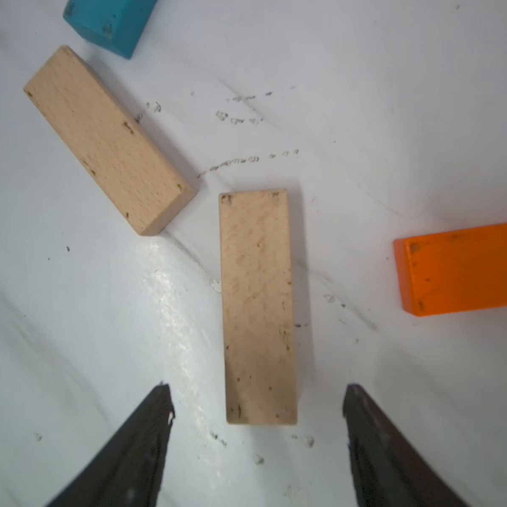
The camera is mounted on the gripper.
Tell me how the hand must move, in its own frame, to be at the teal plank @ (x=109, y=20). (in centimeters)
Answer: 6.6 centimeters left / 11.4 centimeters up / 9.1 centimeters forward
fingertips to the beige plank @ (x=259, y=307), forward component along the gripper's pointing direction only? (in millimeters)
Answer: approx. 30 millimeters
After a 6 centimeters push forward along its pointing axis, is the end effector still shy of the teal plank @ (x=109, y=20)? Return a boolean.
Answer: true
